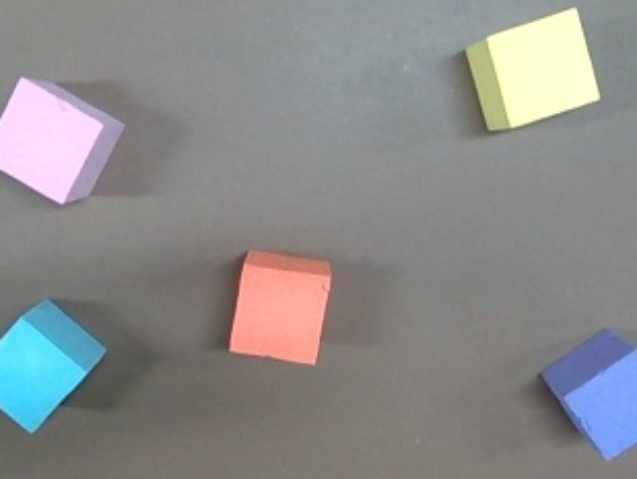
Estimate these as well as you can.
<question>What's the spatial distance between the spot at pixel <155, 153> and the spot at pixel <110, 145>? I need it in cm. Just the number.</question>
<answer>3.2</answer>
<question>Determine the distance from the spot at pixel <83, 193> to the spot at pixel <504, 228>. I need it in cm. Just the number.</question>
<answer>30.2</answer>
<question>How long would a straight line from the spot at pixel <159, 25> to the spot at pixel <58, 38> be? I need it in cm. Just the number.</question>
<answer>7.2</answer>
